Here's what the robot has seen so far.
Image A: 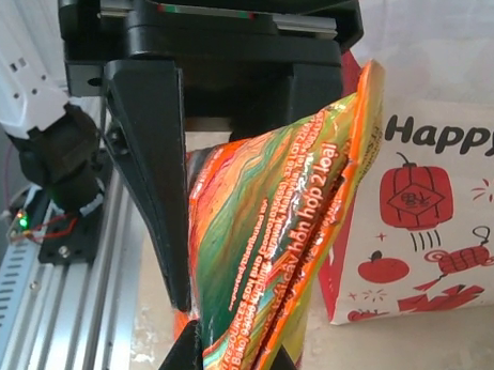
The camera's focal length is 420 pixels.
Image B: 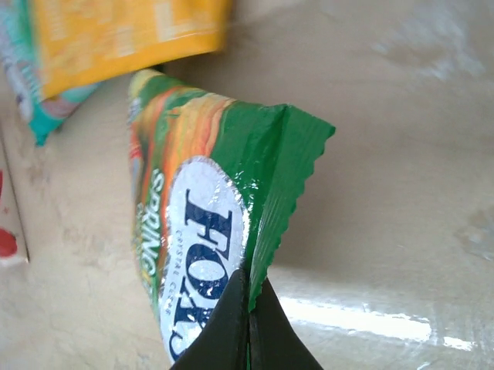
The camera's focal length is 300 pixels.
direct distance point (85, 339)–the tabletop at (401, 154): 0.347m
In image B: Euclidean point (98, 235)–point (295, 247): 0.191m
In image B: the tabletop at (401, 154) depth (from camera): 0.130m
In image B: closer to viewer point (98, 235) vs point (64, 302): Point (98, 235)
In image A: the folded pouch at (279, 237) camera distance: 0.065m
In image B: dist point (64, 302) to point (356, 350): 0.313m
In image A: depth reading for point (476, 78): 0.399m
